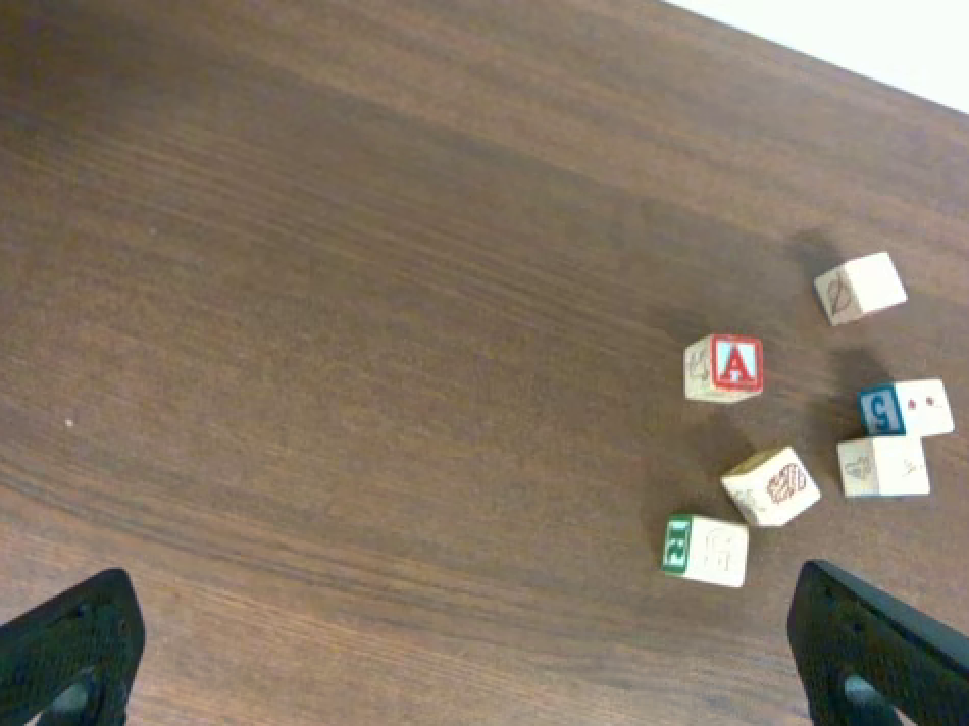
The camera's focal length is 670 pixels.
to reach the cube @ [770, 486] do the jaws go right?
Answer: yes
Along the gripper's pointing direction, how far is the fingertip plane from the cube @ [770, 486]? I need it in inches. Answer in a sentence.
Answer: To be level with the cube @ [770, 486], the gripper must still advance 8.3 inches.
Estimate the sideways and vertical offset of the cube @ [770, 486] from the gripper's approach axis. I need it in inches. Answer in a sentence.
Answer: To center the cube @ [770, 486] on the tool axis, the gripper moves 6.1 inches right and 5.2 inches down.
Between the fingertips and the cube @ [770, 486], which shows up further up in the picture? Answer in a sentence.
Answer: In the picture, the cube @ [770, 486] appears further up.
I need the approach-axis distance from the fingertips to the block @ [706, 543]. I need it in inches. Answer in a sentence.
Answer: Depth-wise, along the approach, the block @ [706, 543] lies in front of the fingers by 7.3 inches.
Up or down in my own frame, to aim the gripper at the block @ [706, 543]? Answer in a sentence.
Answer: In the tool frame, pointing straight at the block @ [706, 543] requires the gripper to move down.
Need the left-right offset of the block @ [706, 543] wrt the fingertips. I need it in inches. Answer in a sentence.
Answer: The horizontal offset in the image from the tool tip to the block @ [706, 543] is 4.6 inches right.
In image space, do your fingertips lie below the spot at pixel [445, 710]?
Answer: No.
